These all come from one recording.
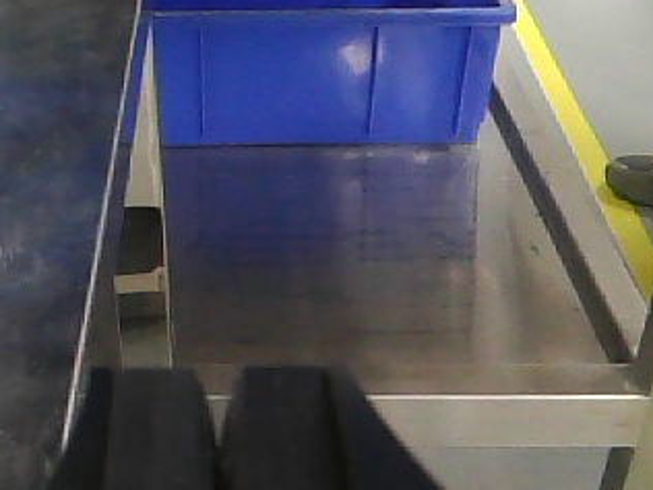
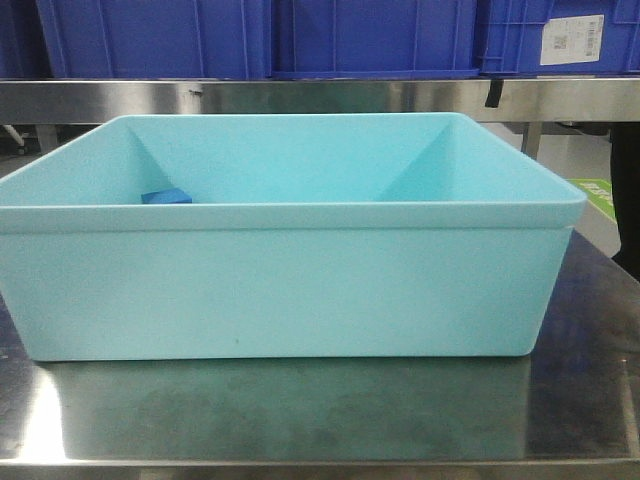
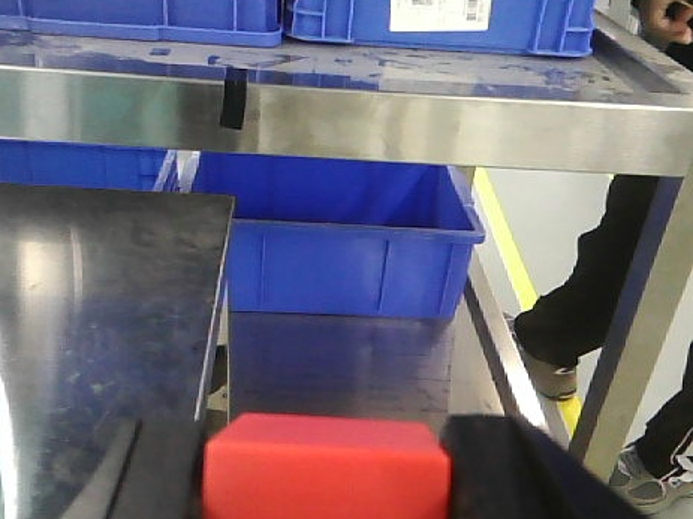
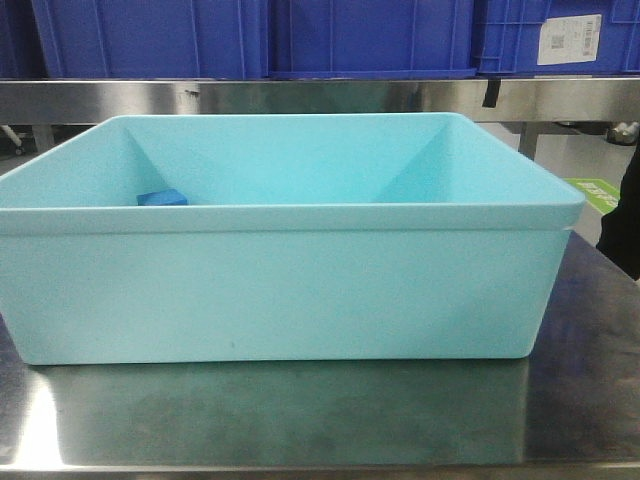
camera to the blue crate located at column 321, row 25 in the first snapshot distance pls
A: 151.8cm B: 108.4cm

B: 108.4cm

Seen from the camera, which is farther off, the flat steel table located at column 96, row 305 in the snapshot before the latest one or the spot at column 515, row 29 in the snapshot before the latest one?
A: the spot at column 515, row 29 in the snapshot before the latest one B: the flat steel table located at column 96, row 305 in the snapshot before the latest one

A: the spot at column 515, row 29 in the snapshot before the latest one

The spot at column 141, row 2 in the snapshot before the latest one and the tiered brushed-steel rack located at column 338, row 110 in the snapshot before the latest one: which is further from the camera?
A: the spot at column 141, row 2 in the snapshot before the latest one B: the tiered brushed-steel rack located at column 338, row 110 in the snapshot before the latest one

A: the spot at column 141, row 2 in the snapshot before the latest one

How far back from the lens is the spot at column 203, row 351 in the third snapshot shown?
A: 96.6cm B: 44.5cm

B: 44.5cm

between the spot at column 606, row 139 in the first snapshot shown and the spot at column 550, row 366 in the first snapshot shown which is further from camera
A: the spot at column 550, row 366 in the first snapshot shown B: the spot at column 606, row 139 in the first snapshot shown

B: the spot at column 606, row 139 in the first snapshot shown

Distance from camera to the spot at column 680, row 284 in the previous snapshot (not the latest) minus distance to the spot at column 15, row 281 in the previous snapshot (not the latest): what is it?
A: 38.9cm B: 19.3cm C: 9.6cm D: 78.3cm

B: 19.3cm

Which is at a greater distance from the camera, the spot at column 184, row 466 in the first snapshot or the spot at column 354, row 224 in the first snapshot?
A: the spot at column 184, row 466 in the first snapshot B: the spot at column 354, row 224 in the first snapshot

B: the spot at column 354, row 224 in the first snapshot

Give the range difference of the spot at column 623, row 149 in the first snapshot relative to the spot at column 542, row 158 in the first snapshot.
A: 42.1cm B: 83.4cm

B: 83.4cm

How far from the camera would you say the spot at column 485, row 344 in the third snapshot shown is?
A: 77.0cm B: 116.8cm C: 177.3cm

B: 116.8cm

